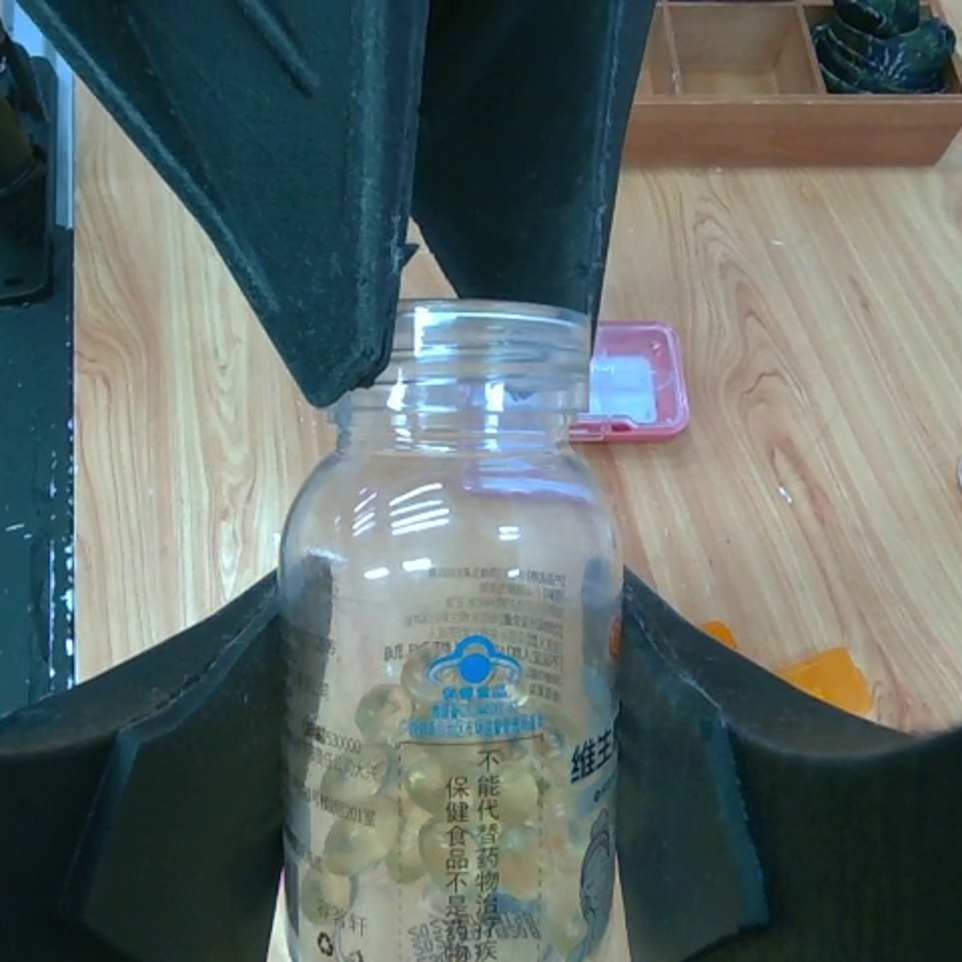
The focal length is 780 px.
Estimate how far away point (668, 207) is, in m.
0.47
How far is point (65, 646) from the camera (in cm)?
35.9
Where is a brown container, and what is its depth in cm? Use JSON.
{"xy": [718, 121], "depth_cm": 45.8}
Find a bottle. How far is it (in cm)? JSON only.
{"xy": [449, 560], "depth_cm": 9.5}
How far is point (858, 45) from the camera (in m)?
0.45
